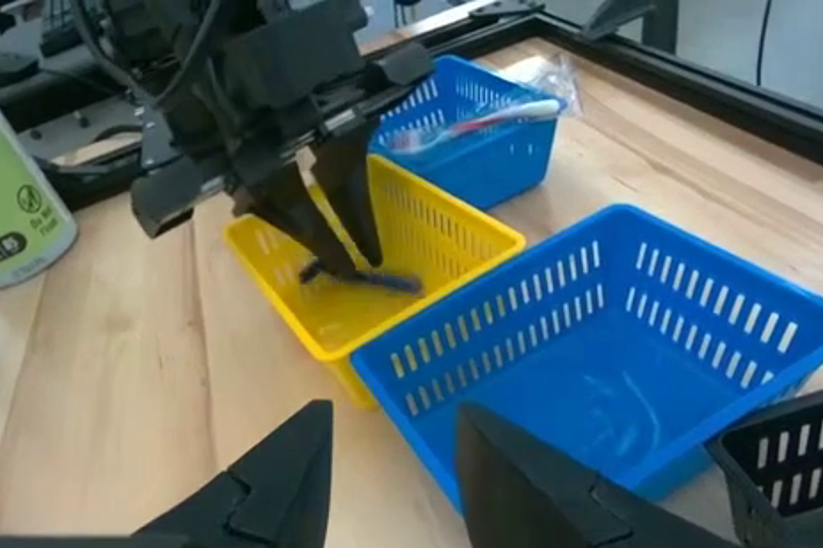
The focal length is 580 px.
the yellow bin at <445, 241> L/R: right
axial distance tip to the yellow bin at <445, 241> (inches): 9.0
